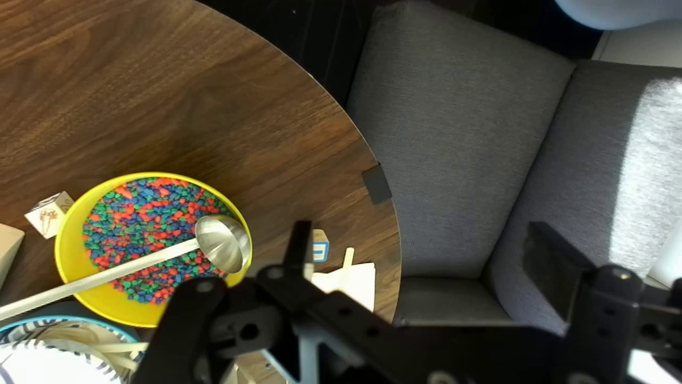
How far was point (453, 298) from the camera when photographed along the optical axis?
4.541 feet

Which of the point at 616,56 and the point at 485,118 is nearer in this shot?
the point at 485,118

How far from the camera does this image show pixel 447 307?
134.0cm

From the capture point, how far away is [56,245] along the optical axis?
0.355 m

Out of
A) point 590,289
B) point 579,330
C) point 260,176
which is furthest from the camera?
point 260,176

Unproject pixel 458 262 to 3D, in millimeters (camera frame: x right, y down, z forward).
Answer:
(411, 247, 1407)

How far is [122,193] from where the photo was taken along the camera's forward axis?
1.235ft

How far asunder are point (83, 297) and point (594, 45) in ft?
6.021

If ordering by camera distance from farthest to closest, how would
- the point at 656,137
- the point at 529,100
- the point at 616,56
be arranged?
the point at 616,56, the point at 529,100, the point at 656,137

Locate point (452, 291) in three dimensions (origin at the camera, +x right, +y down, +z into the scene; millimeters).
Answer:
(393, 354, 1417)

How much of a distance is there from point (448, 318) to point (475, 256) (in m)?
0.254

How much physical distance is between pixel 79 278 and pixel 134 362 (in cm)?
12.1

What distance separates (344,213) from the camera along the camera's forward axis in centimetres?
49.9

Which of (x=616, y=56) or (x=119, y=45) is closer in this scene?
(x=119, y=45)

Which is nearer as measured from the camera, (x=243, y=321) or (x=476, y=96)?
(x=243, y=321)

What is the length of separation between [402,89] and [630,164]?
677 mm

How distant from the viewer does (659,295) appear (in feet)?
0.377

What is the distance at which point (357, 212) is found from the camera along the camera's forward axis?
50.3 centimetres

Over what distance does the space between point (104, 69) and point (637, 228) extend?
53.34 inches

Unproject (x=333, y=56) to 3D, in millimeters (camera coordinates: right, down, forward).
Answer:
(-37, -460, 1307)

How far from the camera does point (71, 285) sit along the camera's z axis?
1.210 feet

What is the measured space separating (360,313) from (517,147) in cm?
131.1

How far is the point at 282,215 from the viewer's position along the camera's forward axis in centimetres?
47.6
